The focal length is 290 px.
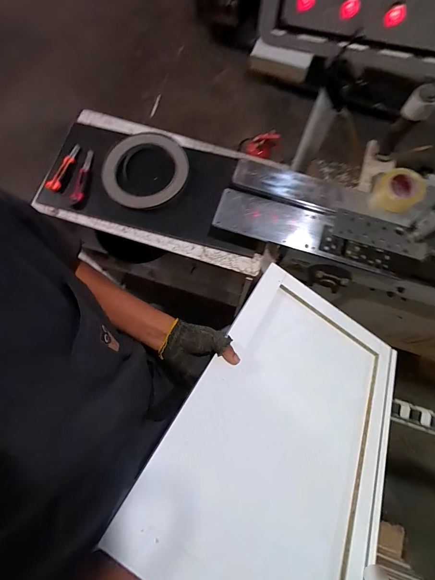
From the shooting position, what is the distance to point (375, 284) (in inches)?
34.32

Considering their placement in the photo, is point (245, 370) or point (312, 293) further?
point (312, 293)

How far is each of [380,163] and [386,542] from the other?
1.576 meters

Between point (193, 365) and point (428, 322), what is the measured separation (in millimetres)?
943

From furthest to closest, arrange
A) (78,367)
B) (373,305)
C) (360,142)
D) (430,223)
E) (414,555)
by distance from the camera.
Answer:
(360,142) → (414,555) → (373,305) → (430,223) → (78,367)

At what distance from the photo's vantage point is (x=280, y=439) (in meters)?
0.502

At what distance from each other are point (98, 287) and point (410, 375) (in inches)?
67.39

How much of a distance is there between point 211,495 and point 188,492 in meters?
0.035

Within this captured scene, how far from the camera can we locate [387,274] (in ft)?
2.617

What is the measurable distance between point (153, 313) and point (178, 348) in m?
0.082

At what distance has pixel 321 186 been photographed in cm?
85.3

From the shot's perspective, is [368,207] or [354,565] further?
[368,207]

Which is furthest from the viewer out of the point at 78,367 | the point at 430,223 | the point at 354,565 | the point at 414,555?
the point at 414,555

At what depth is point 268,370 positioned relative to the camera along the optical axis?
0.555 m

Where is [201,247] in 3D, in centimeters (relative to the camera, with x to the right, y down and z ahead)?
(-4.9, -13.1, 89.6)

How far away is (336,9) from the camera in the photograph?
0.559 meters

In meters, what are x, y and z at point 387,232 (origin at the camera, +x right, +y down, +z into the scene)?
(0.432, -0.146, 0.743)

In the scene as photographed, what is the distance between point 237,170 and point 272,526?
0.822 m

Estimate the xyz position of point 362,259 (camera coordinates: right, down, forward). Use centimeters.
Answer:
(39.2, -8.4, 78.7)

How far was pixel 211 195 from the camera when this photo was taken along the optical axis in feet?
3.186

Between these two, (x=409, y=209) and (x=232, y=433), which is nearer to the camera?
(x=232, y=433)

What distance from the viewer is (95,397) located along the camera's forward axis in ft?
1.132

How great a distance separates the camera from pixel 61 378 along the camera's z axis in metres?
0.296
